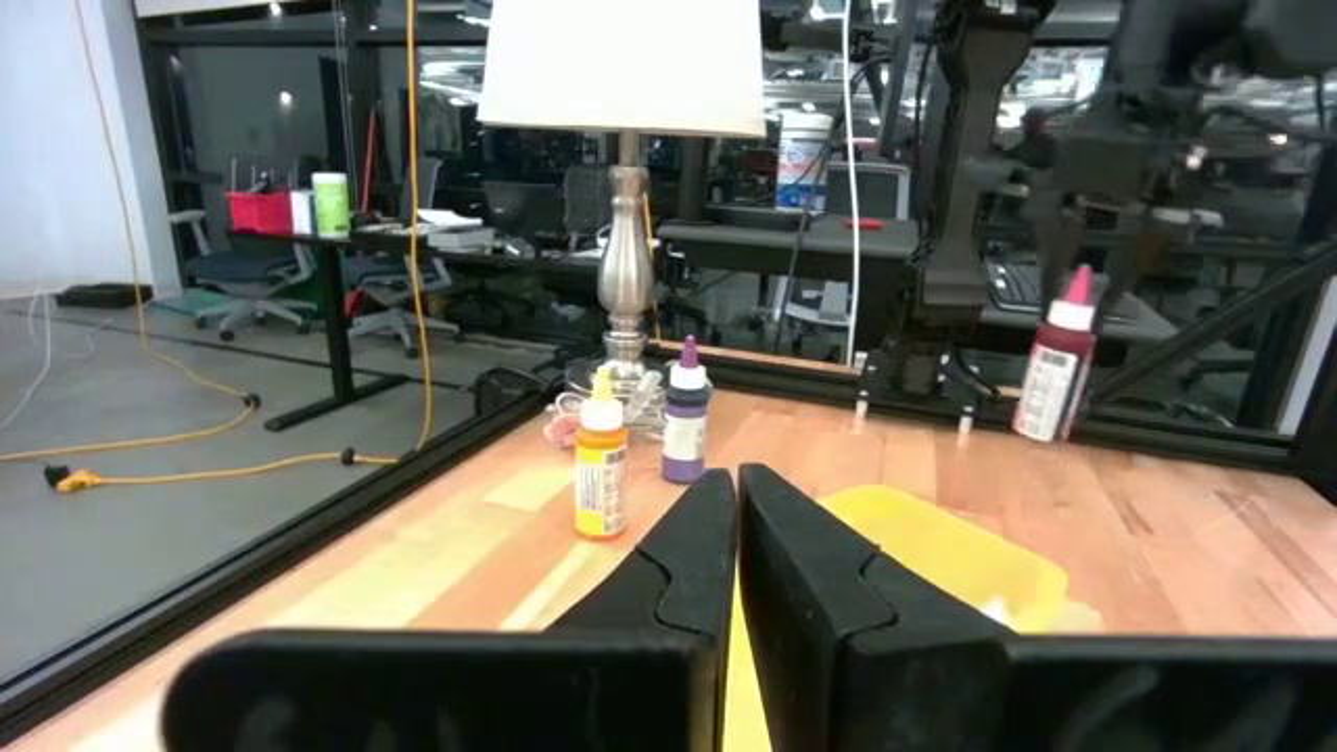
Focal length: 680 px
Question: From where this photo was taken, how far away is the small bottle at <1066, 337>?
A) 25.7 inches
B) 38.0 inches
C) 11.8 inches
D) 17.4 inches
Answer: D

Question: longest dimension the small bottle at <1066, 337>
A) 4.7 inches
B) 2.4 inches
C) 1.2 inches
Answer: A

